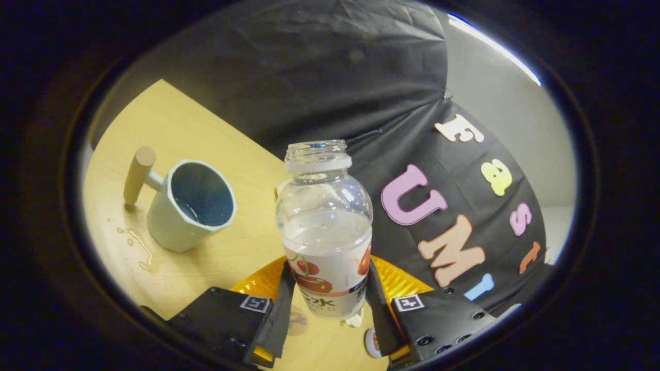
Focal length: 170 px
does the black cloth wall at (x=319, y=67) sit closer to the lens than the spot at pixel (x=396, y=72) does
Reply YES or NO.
YES
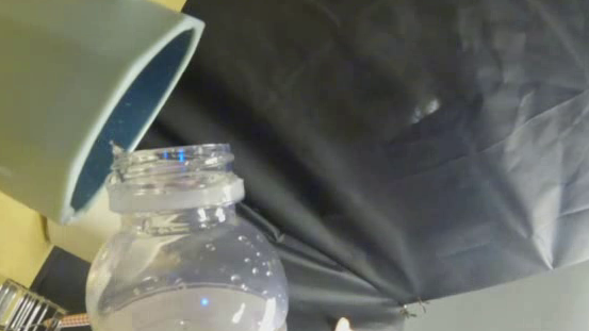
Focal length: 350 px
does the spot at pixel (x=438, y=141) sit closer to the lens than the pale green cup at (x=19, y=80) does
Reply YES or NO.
NO
